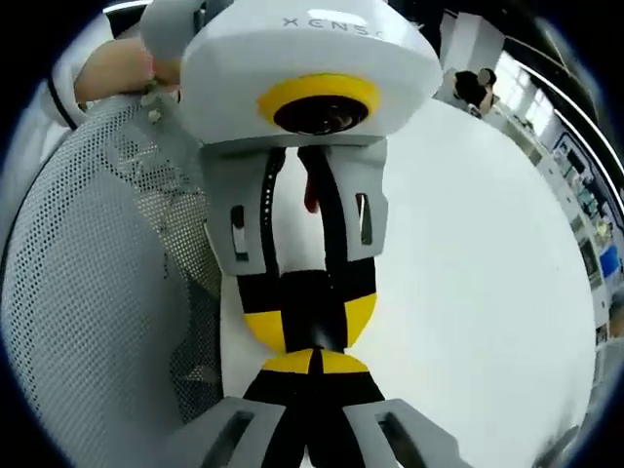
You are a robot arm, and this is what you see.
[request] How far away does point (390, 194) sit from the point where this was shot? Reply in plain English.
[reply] Depth: 22.1 cm.
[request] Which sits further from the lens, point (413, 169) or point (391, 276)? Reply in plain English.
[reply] Point (413, 169) is the more distant one.
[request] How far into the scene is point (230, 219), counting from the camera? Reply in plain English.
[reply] It's about 9.3 cm away.
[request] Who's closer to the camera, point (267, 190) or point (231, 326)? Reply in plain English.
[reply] Point (267, 190) is closest.
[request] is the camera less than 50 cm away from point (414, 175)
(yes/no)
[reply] yes
